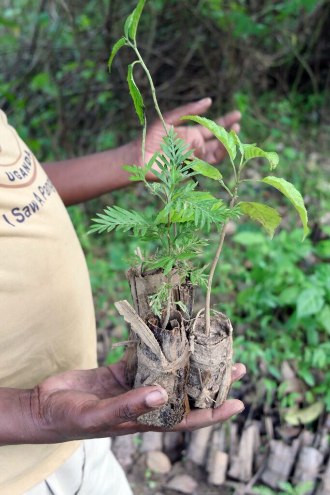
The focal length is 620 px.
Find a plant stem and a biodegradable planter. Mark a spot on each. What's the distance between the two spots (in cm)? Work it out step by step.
Plant stem: pixel (215, 260), depth ~ 48.2 cm
Biodegradable planter: pixel (210, 361), depth ~ 51.8 cm
Offset in the image plane ~ 8.5 cm
Depth offset = 51.8 - 48.2 = 3.6 cm
Straight-line distance = sqrt(offset in the image plane**2 + depth offset**2) = sqrt(8.5**2 + 3.6**2) = 9.2 cm
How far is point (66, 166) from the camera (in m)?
0.740
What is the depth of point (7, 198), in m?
0.546
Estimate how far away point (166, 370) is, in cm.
50.3
